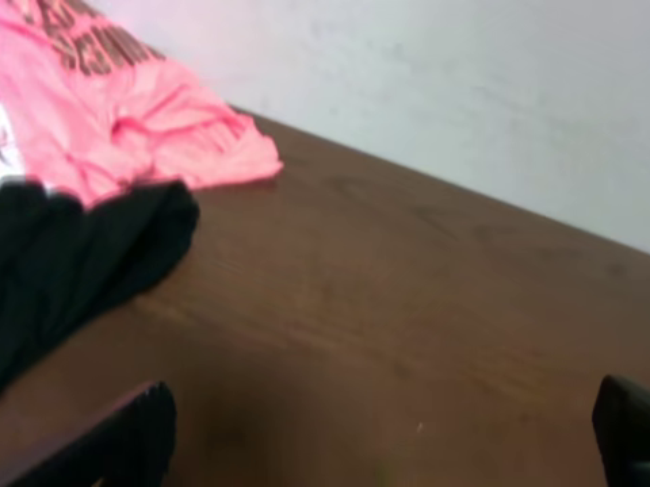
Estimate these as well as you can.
Measured at the fingertips, my distance to the black garment @ (45, 263) is 0.27 metres.
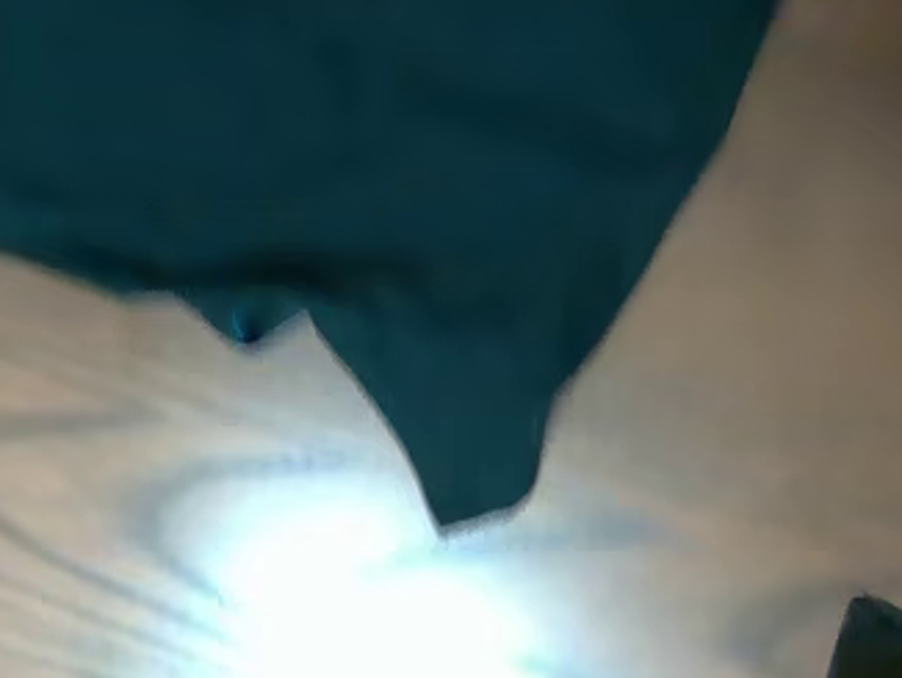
Measured at the fingertips, my distance to the black garment @ (280, 78) is 0.29 metres.
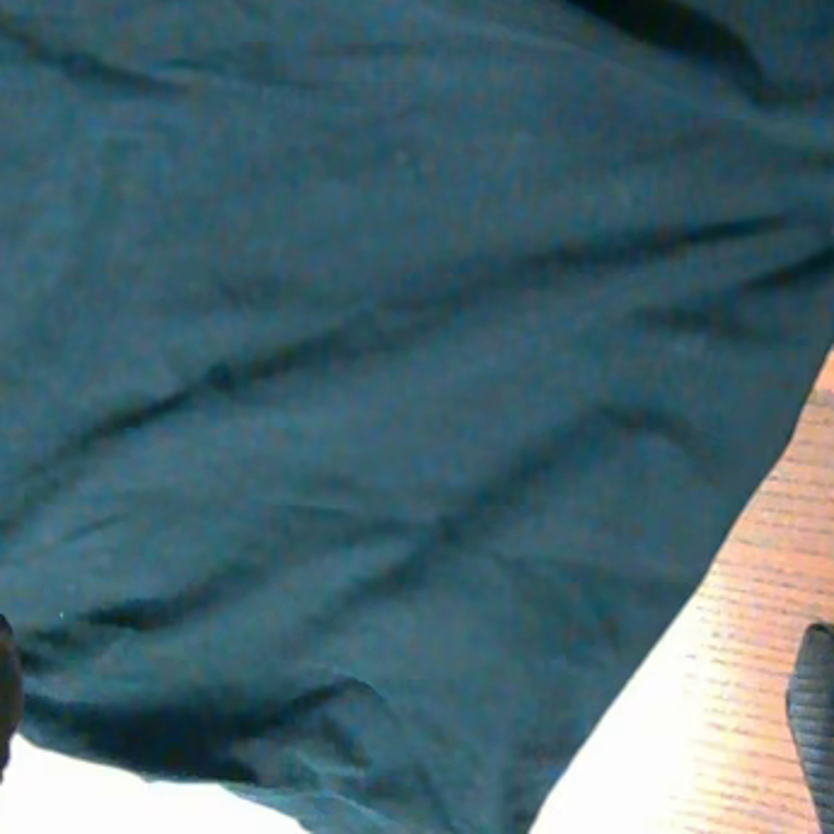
Measured at the fingertips, my distance to the black garment @ (269, 303) is 0.15 metres.
